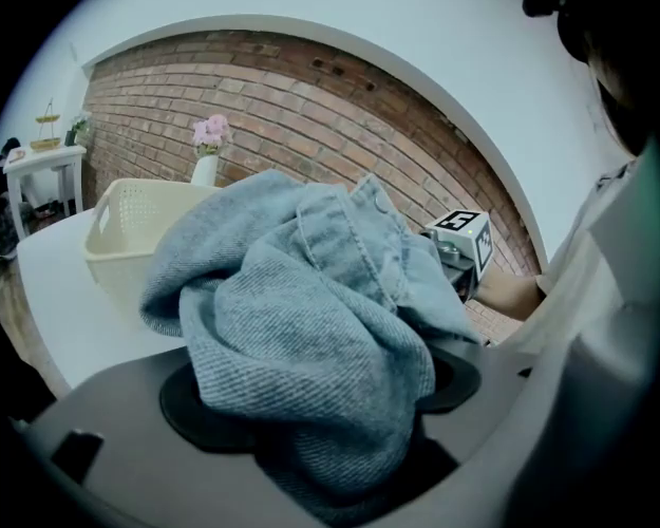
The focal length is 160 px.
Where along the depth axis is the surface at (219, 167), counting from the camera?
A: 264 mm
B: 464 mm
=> B
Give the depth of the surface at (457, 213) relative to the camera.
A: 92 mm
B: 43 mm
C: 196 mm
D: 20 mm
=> C
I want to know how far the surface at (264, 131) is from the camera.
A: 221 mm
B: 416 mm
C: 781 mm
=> B
